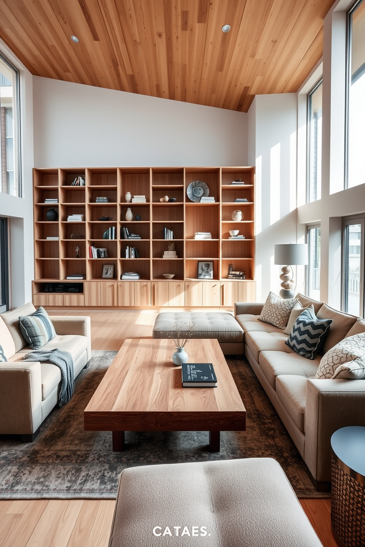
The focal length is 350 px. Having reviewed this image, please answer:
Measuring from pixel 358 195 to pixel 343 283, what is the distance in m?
1.14

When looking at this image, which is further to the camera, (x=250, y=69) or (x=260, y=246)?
(x=260, y=246)

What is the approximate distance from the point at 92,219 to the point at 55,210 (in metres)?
0.68

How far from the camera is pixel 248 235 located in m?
6.52

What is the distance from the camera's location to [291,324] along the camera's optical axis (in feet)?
11.0

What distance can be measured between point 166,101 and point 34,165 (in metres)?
2.69

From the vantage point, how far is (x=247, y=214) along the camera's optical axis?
646cm

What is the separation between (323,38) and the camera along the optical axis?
424 cm

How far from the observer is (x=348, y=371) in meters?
1.85

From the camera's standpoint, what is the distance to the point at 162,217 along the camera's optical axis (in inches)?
258

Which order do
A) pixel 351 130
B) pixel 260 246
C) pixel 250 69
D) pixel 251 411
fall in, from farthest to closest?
pixel 260 246
pixel 250 69
pixel 351 130
pixel 251 411

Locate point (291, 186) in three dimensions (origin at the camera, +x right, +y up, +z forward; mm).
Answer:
(1888, 1505, 6023)

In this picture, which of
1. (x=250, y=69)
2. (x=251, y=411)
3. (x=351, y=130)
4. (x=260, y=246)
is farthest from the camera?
(x=260, y=246)

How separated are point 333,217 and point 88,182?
4.12m

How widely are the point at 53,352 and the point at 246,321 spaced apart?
7.03ft

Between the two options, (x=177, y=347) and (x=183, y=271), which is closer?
(x=177, y=347)

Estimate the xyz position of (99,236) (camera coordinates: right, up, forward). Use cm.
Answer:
(-156, 70, 655)

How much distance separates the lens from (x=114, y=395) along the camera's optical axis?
2068 mm

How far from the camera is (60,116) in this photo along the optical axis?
20.9 feet

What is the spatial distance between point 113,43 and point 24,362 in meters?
4.51

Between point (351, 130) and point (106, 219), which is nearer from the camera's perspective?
point (351, 130)

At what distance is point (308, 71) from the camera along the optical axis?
16.8 ft

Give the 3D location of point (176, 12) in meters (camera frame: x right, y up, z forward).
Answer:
(-0.07, 3.01, 3.99)
